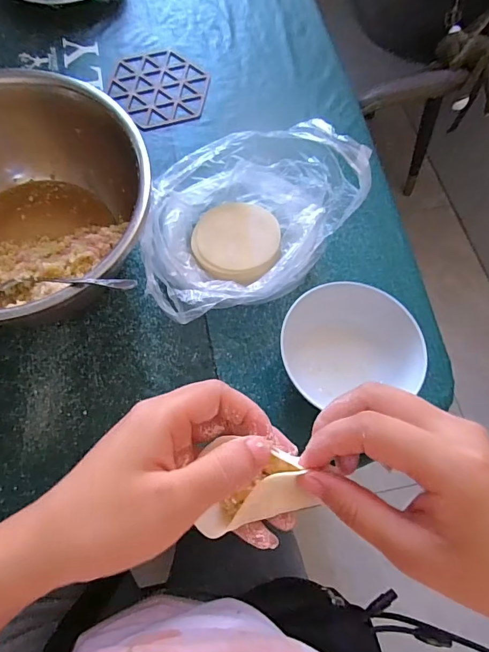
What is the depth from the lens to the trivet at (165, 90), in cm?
54.2
